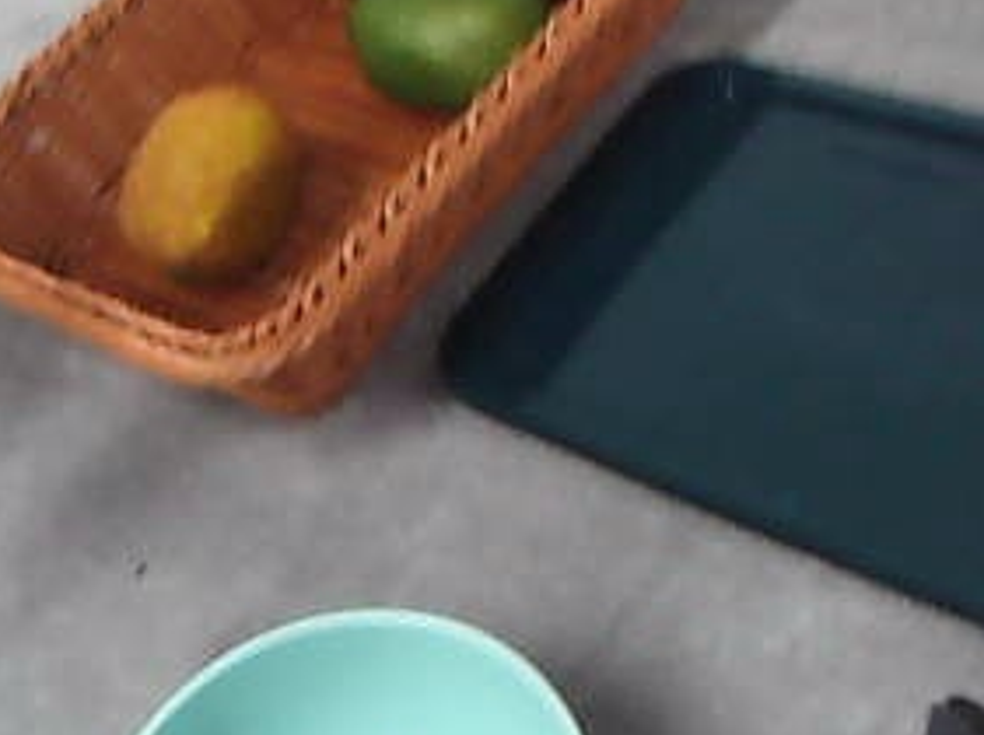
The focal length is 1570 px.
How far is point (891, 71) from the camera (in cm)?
52.4
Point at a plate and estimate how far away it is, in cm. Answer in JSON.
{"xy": [943, 383], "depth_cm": 43.6}
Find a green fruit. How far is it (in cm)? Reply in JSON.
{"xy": [446, 29], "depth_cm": 52.4}
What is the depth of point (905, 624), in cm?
39.8
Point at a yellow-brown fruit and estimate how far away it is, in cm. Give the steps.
Location: (211, 173)
Edges: (169, 270), (258, 92)
Size in the image = √((258 − 169)² + (270 − 92)²) = 199 px
True size ≈ 6.8 cm
Distance = focal length × true size / size in the image = 1570 × 6.8 / 199 = 53.6 cm
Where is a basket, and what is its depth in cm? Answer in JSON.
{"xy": [320, 323], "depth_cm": 44.9}
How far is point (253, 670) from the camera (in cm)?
39.3
